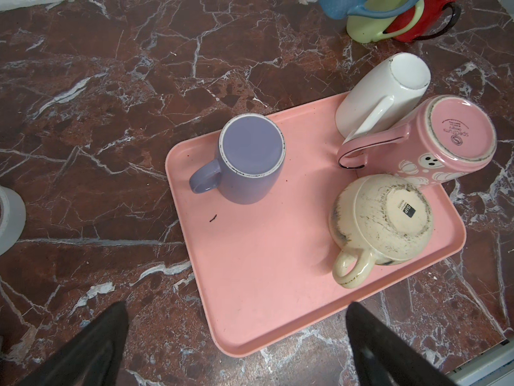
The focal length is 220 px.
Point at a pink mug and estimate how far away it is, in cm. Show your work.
Pixel: (440, 143)
Edges: (406, 116), (430, 184)
Span in the image = √((430 - 406)² + (184 - 116)²) = 72 px
Physical span ≈ 7.8 cm
Distance = focal length · physical span / span in the image = 220 · 7.8 / 72 = 23.8 cm
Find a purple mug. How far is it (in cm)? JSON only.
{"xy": [243, 170], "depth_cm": 22.8}
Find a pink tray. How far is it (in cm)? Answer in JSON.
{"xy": [263, 253], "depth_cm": 29.1}
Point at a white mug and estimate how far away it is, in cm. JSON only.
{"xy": [389, 91], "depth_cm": 26.2}
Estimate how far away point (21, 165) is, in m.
0.301
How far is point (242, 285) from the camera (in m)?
0.278
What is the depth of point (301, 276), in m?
0.287
